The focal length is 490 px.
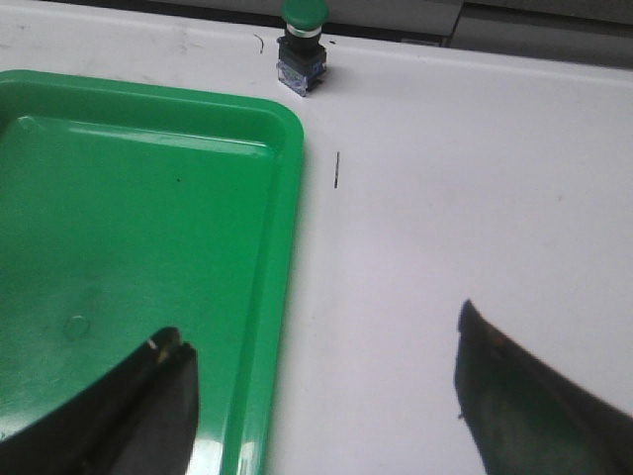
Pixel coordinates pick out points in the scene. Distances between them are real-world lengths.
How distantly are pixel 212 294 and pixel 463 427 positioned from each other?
184 mm

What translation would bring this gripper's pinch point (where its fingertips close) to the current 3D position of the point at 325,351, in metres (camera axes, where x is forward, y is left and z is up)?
(0.207, -0.005, -0.051)

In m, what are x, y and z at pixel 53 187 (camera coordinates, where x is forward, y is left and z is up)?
(0.369, 0.195, 0.029)

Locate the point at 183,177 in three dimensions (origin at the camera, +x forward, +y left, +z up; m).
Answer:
(0.384, 0.102, 0.038)

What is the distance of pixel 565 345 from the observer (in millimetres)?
340

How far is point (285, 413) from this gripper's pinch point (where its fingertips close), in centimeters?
20.4

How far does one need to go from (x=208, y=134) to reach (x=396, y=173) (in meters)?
0.160

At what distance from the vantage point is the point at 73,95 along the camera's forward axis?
386 mm

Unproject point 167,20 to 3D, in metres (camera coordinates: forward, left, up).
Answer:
(0.479, 0.142, 0.201)

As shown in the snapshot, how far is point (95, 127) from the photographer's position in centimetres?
40.0

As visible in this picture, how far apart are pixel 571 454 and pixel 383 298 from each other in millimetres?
282

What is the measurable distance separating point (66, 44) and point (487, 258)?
1.360ft

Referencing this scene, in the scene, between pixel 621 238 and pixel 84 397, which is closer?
pixel 84 397

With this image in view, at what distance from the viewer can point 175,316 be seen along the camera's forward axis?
32.6cm

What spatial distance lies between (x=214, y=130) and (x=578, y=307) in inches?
12.18

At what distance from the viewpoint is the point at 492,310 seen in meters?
0.350

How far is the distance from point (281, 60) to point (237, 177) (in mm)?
117

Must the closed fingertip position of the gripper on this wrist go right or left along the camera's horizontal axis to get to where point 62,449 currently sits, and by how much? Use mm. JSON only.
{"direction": "left", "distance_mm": 37}

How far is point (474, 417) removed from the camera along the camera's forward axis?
0.103 m

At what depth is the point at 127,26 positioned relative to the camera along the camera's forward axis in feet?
1.546

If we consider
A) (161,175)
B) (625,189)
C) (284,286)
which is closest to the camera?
(284,286)

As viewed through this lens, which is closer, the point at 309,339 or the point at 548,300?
the point at 309,339

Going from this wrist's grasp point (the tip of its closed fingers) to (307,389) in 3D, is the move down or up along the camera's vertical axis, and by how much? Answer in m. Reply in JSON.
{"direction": "down", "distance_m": 0.072}

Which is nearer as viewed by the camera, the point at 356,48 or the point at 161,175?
the point at 161,175

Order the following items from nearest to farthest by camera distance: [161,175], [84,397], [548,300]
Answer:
[84,397] → [548,300] → [161,175]

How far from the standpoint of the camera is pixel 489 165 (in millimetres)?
419

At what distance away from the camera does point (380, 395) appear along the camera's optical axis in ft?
1.024
